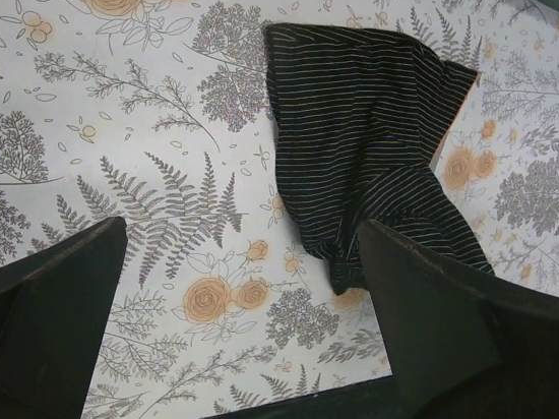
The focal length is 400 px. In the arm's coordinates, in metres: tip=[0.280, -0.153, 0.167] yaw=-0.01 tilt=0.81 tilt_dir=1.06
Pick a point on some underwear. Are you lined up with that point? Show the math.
Underwear: at (364, 126)
Spot straight below the gripper: (149, 169)
Offset right in the image ~ 0.183 m
Offset up in the image ~ 0.026 m
Image right, in the arm's axes = (cos(yaw), sin(yaw)) = (cos(-0.01), sin(-0.01)) = (1.000, -0.010)
Image up, in the arm's axes = (-sin(yaw), cos(yaw)) = (0.010, 1.000)
Move = offset right * image right + offset up * image up = 0.183 * (1.000, -0.010) + 0.026 * (0.010, 1.000) = (0.183, 0.024) m
Target = tip + move = (0.280, -0.153) + (0.183, 0.024) = (0.463, -0.129) m
Distance to move = sqrt(0.183**2 + 0.024**2) = 0.185 m
Lined up (within 0.02 m)? 0.185 >= 0.02, so no
